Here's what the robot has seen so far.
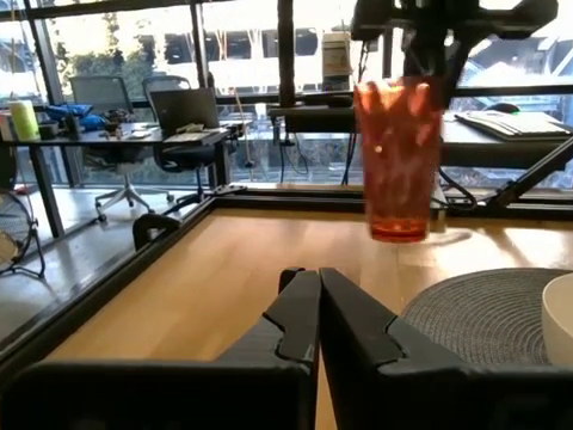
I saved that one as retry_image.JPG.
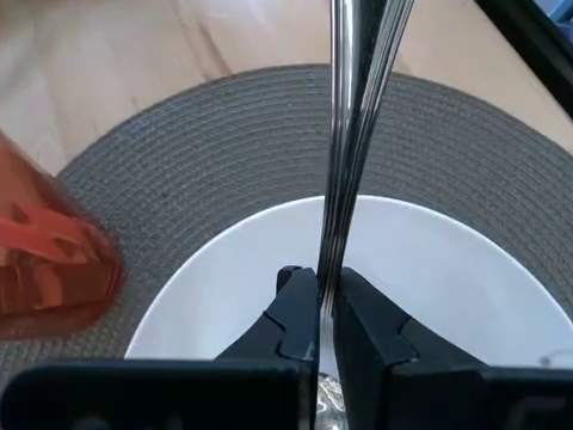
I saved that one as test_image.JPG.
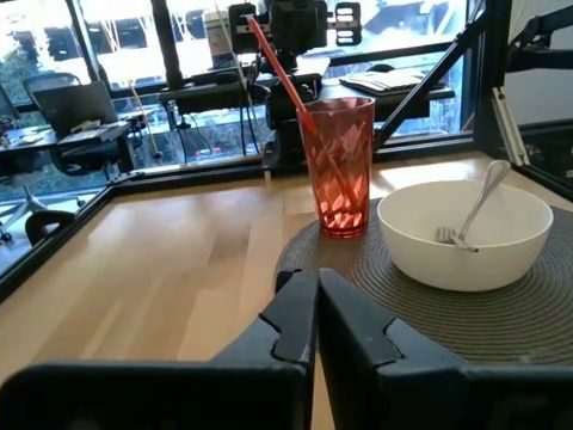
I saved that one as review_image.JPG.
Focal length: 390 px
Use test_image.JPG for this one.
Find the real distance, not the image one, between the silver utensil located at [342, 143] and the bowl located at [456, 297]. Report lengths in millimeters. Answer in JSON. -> {"answer_mm": 139}
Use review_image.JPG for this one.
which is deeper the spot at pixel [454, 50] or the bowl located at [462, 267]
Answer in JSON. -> {"answer": "spot at pixel [454, 50]"}
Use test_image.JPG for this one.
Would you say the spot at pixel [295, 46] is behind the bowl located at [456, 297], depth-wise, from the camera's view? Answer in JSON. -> {"answer": true}
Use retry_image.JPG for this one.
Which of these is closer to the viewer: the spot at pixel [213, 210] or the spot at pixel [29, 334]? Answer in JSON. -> {"answer": "spot at pixel [29, 334]"}
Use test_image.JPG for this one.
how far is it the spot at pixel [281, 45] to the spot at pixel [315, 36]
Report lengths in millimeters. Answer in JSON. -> {"answer_mm": 25}
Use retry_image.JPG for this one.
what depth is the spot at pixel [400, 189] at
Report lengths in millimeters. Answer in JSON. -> {"answer_mm": 389}
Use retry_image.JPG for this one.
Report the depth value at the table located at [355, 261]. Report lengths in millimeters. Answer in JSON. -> {"answer_mm": 539}
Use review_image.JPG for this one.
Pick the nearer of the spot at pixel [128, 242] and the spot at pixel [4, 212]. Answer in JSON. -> {"answer": "spot at pixel [128, 242]"}
